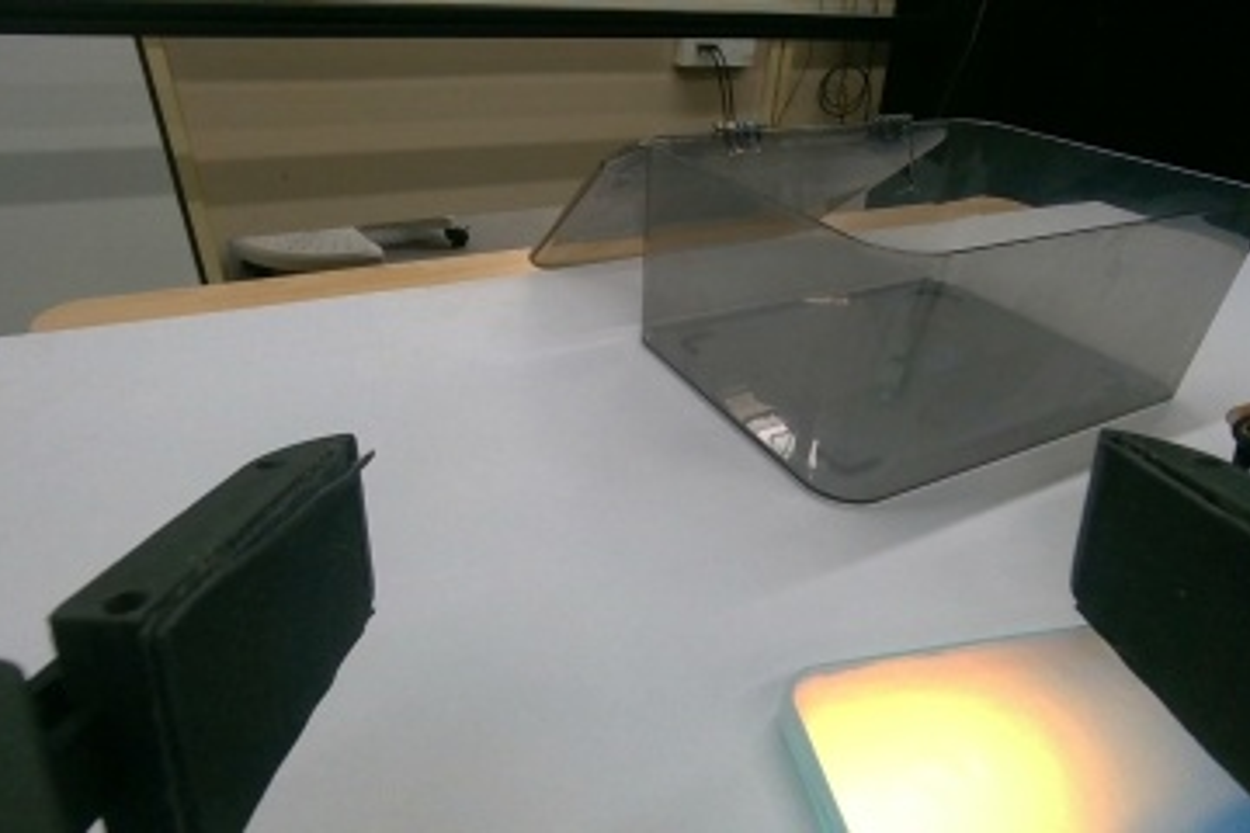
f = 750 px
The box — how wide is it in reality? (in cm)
26.1 centimeters
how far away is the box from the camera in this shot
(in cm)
24.3 centimeters
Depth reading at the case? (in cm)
18.9 centimeters
